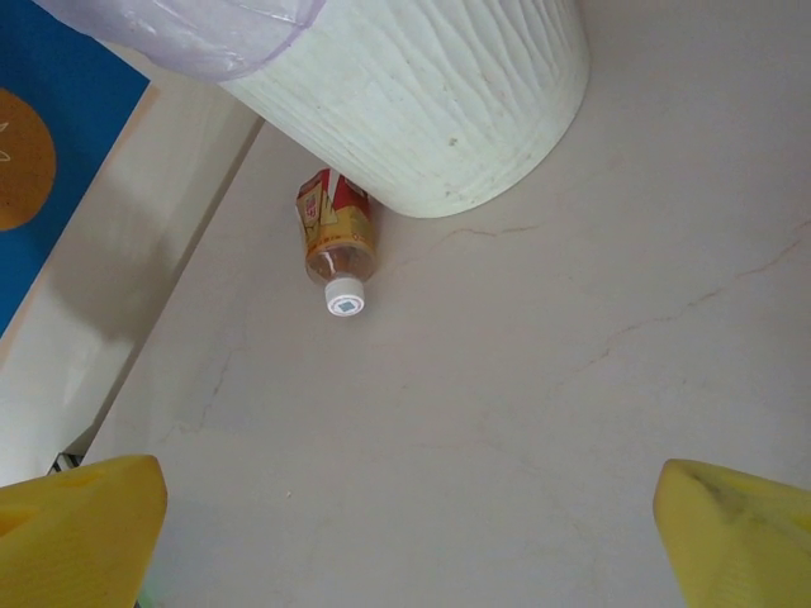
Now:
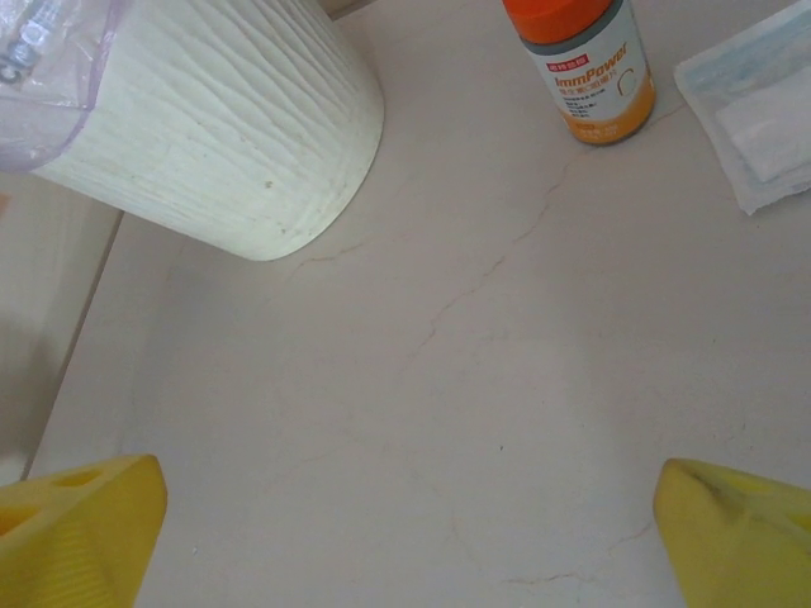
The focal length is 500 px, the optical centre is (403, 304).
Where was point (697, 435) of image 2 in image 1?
out of view
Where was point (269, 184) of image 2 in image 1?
[453, 141]
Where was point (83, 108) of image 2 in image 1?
[298, 25]
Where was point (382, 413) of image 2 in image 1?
[525, 424]
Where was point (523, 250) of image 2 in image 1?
[750, 289]
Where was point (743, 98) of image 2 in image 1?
out of view
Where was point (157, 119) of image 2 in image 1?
[367, 50]
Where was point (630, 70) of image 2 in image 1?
out of view
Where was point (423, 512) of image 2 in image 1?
[558, 548]
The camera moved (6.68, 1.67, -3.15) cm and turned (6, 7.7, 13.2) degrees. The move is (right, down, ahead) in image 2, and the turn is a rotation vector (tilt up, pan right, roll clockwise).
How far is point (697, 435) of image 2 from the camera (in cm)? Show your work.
Same point in image 1: out of view, so can't triangulate
Estimated depth ≈ 22.8 cm
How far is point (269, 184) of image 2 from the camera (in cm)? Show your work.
Same point in image 1: (453, 141)
Lens distortion: small
Without the rotation = (453, 141) rotated by (-6, -7.7, -13.2) degrees = (354, 198)
Parallax in x = 354 - 269 = 85 px
Pixels from centre = 354 - 403 = -49 px
Depth = (focal length · move right - pixels from centre · move ahead) / parallax = (500 · 6.68 - (-49) · (-3.15)) / 85 = (3340 - 154.35) / 85 = 3185.65 / 85 = 37.5 cm
